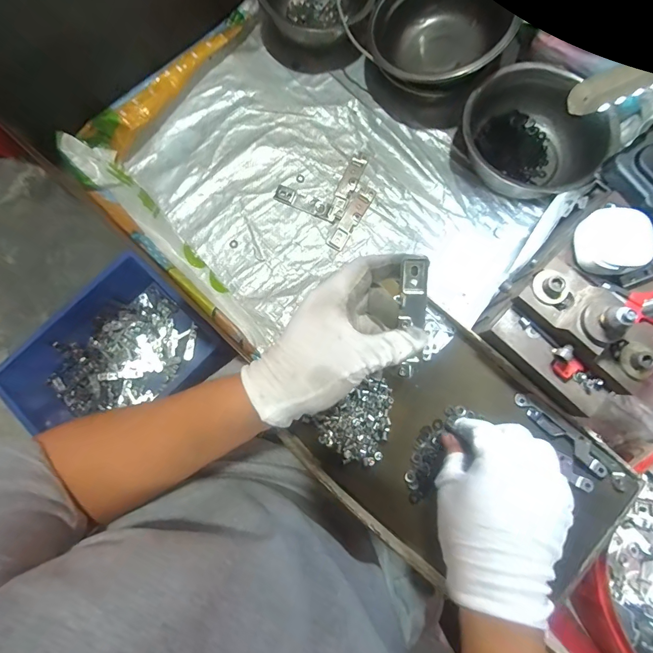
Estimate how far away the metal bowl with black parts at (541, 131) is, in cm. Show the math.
Edges: (461, 130), (619, 130)
True size ≈ 18.7 cm
Size in pixels = 619 − 461 = 158 px
Focal length ≈ 370 px
Depth = focal length × true size ÷ size in pixels = 370 × 18.7 ÷ 158 = 43.8 cm
